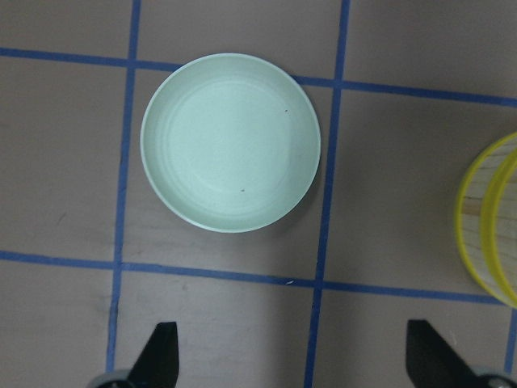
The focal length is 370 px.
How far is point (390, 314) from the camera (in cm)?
45.3
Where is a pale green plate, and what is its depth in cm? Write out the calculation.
Pixel: (230, 141)
Edge pixels: (140, 142), (320, 142)
Span in pixels = 320 - 140 = 180 px
Actual span: about 20.2 cm
Distance from the camera = focal length * actual span / span in pixels = 370 * 20.2 / 180 = 41.5 cm
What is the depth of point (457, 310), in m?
0.45
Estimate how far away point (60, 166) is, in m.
0.44
